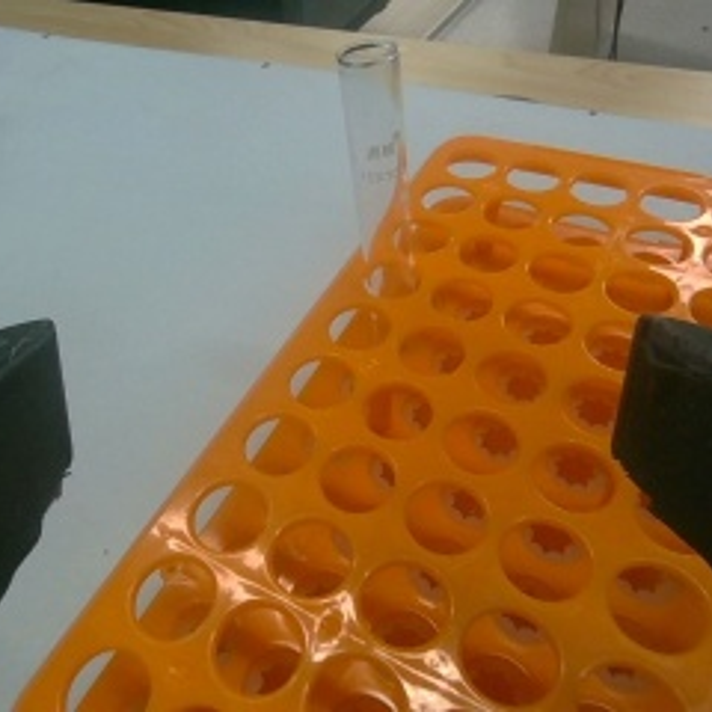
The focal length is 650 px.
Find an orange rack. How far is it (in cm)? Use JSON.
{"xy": [404, 556], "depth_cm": 14.0}
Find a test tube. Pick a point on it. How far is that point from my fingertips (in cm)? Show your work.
Where the fingertips would meet: at (346, 393), depth ≈ 11.2 cm
Test tube: at (369, 60), depth ≈ 15.3 cm
Forward = object depth - fingertip depth = 15.3 - 11.2 = 4.1 cm
Right of the fingertips ≈ 0.9 cm
Down from the fingertips ≈ -7.7 cm
Distance = sqrt(forward^2 + right^2 + down^2) = sqrt(4.1^2 + 0.9^2 + (-7.7)^2) = 8.8 cm
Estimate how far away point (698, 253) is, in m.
0.191
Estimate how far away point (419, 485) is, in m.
0.152
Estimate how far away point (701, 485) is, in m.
0.079
